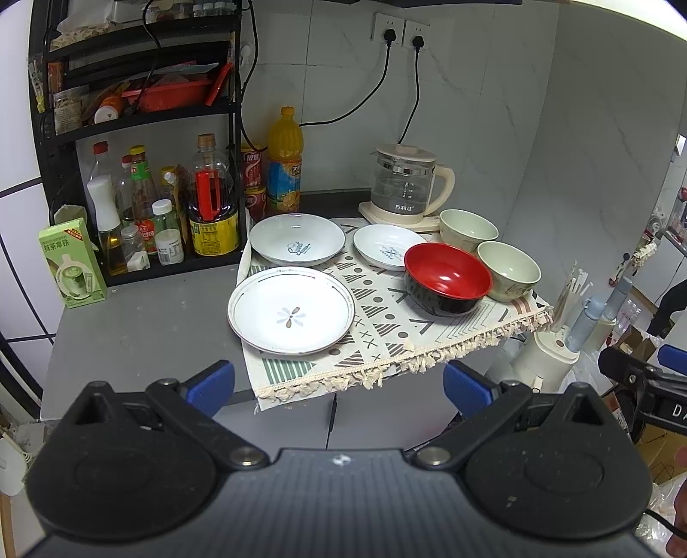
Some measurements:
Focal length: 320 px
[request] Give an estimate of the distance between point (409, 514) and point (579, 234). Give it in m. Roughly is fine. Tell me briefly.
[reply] The distance separating point (409, 514) and point (579, 234) is roughly 1.27 metres.
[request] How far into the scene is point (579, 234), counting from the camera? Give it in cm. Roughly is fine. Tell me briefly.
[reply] The estimated depth of point (579, 234) from the camera is 93 centimetres.
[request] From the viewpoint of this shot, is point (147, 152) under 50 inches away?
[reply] yes
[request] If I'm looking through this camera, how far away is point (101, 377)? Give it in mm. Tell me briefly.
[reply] The z-distance from the camera to point (101, 377) is 365 millimetres.
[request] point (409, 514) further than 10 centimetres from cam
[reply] no
